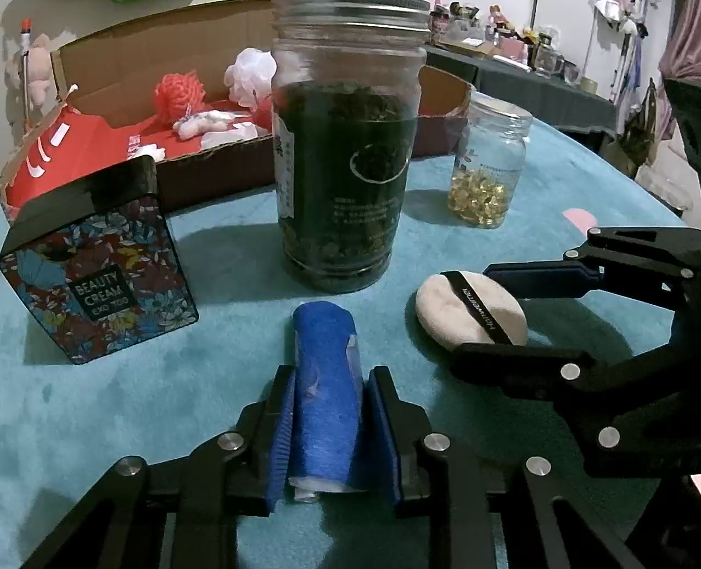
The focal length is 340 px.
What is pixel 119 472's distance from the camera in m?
0.057

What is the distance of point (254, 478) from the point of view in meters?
0.067

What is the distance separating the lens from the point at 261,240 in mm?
179

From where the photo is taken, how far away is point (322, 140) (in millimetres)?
107

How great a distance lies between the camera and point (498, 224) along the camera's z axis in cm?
20.9

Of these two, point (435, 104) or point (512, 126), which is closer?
point (512, 126)

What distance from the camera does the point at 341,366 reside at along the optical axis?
114 millimetres

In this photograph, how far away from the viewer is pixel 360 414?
10.4cm

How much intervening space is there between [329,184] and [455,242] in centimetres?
10.2

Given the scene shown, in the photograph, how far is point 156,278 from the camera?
113 mm

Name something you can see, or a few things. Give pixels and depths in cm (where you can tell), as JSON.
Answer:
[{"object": "floral tin", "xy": [98, 276], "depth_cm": 9.7}, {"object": "cardboard box", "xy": [158, 84]}, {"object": "blue roll", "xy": [326, 402], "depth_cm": 10.2}]

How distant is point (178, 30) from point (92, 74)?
0.376ft

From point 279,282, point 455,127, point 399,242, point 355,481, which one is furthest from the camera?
point 455,127

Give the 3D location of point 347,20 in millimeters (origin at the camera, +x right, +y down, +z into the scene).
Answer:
(0, -77, 77)

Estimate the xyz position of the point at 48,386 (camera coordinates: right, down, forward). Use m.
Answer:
(-0.135, 0.046, 0.101)

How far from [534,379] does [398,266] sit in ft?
0.301

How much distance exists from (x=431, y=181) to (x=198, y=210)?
0.168 meters

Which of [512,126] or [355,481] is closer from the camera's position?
[355,481]
